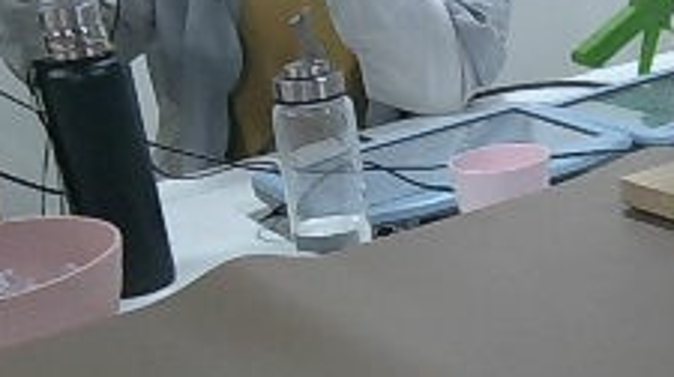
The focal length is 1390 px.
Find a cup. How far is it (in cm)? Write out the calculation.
Position in the image: (504, 169)
Edge pixels: (454, 184), (547, 160)
Apparent size = sqrt((547 - 454)^2 + (184 - 160)^2) = 96 px
Actual size ≈ 7.0 cm
Depth = focal length * actual size / apparent size = 1390 * 7.0 / 96 = 101.4 cm
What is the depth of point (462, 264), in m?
0.745
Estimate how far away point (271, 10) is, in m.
1.681
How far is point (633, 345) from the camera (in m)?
0.616
